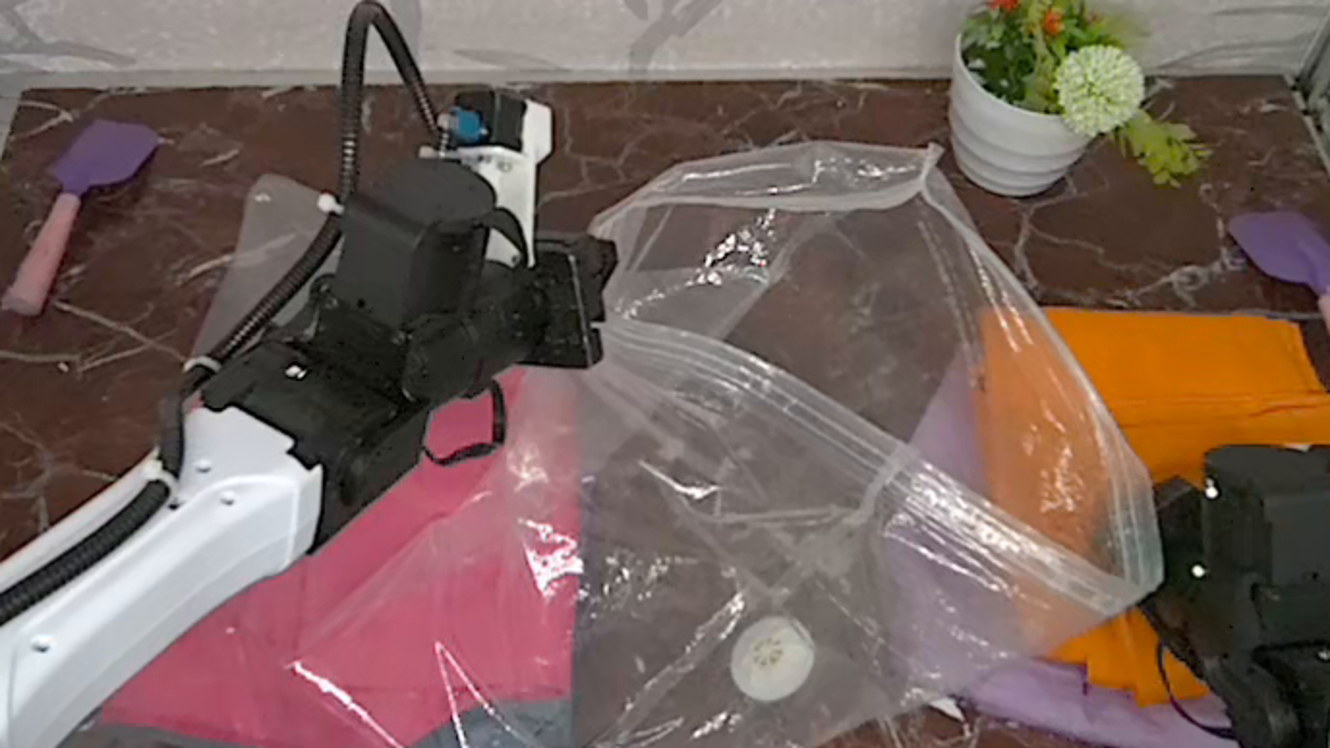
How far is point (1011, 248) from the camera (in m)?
1.123
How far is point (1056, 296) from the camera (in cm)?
109.5
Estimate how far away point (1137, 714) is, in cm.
86.1
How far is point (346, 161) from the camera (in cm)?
62.5
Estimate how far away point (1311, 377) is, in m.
1.010
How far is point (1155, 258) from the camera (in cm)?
110.6
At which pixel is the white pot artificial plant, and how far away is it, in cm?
(1040, 72), 104.1 cm
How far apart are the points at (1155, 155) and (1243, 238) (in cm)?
13.1
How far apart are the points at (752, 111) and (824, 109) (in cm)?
6.1
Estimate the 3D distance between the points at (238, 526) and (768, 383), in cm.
34.8
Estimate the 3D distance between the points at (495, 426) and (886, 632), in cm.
22.9
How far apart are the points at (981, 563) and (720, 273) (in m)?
0.280
